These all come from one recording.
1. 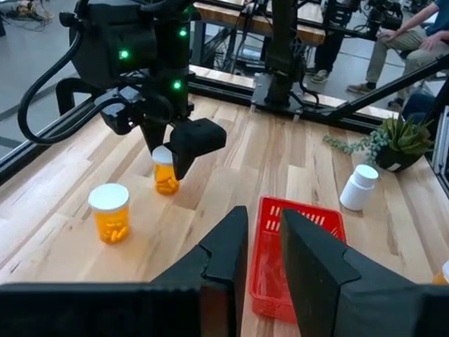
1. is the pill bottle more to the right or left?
left
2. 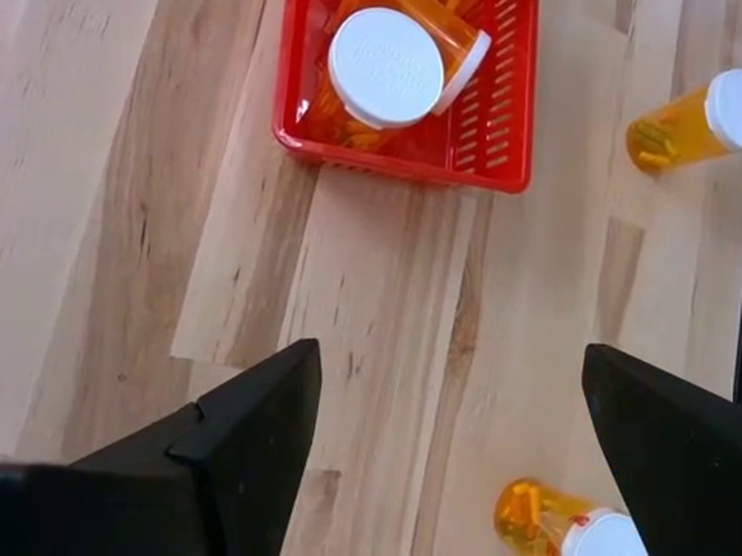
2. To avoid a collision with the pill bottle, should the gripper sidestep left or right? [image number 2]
left
